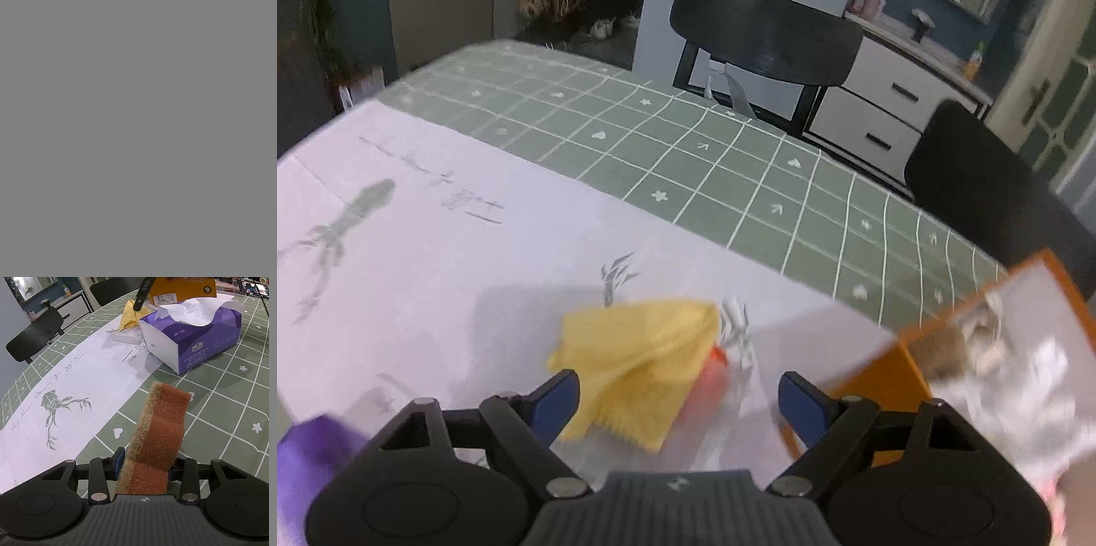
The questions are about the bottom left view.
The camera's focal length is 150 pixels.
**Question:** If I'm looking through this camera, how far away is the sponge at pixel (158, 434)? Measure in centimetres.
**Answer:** 10.0 centimetres

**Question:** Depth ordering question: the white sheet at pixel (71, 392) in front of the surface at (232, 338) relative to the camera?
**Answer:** no

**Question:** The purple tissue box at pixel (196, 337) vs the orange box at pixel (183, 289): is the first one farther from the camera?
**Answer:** no

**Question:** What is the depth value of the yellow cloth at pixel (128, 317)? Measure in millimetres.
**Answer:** 328 millimetres

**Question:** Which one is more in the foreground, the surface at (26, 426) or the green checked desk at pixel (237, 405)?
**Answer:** the green checked desk at pixel (237, 405)

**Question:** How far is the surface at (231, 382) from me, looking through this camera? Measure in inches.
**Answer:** 7.2 inches

